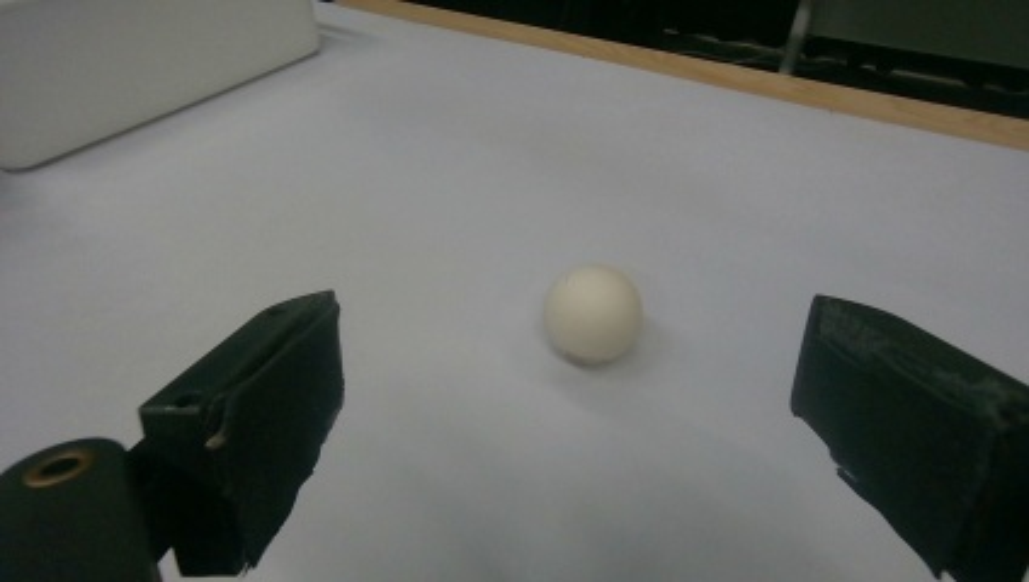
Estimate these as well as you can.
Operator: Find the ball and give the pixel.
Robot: (593, 316)
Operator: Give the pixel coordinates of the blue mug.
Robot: I'd need a view that shows the blue mug, and this one doesn't.
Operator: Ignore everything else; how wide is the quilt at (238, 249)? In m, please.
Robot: I don't see a quilt.
